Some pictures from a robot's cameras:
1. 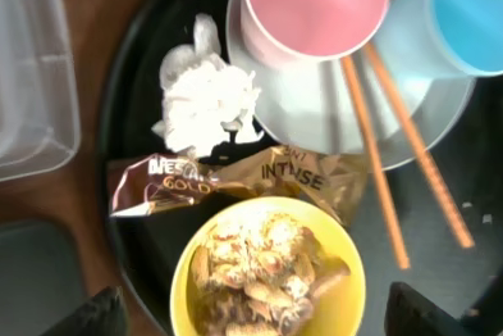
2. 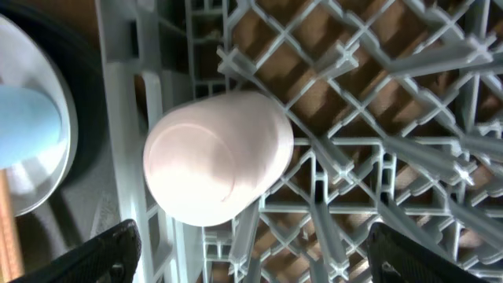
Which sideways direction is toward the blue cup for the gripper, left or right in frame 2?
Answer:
left
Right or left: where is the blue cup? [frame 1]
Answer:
right
